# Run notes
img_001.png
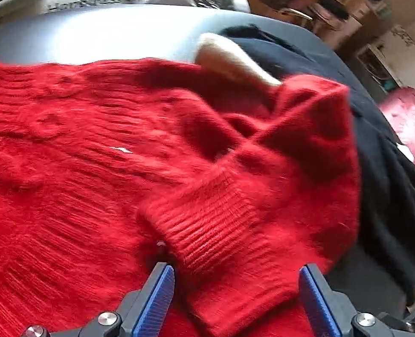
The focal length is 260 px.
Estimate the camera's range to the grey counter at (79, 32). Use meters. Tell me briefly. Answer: Maybe 0.227 meters.
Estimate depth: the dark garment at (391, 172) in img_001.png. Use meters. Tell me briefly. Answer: Depth: 0.256 meters.
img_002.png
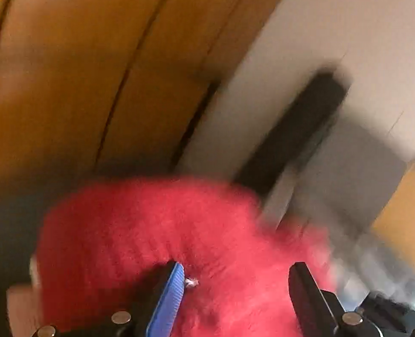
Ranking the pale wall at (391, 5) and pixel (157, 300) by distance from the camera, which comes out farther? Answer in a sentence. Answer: I'd go with the pale wall at (391, 5).
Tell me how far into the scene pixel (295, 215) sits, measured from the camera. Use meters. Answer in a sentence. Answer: The camera is 0.856 meters from pixel (295, 215).
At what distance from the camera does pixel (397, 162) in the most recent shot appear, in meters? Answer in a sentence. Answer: I'd say 0.847 meters.
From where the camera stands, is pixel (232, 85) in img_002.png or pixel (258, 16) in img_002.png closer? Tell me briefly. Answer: Pixel (258, 16) in img_002.png, by the look of it.
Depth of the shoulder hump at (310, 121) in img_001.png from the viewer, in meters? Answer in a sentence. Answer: Its depth is about 0.196 meters.
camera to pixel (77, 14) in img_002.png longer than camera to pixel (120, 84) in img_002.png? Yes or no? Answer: no
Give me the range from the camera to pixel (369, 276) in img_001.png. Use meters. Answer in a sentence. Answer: It's 0.242 meters away.
